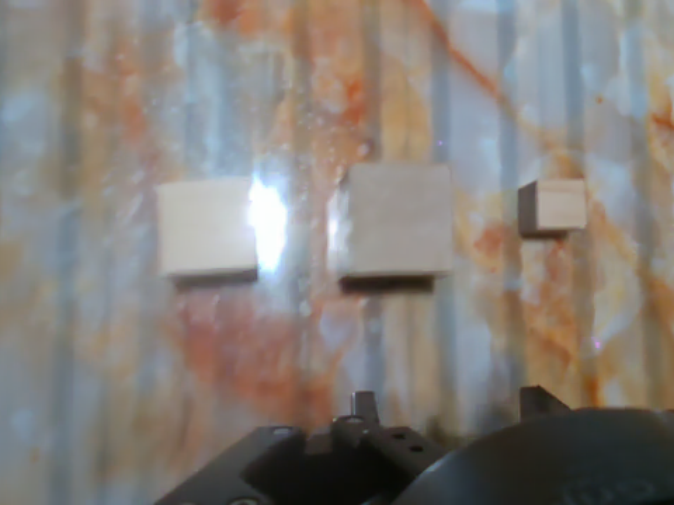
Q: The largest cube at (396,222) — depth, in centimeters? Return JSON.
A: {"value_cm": 33.6}
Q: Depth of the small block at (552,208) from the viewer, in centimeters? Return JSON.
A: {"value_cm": 37.9}
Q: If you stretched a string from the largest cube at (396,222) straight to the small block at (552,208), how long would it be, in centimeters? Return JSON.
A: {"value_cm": 10.7}
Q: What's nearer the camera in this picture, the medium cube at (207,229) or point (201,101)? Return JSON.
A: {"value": "medium cube at (207,229)"}
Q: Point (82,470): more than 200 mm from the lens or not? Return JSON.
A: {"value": true}
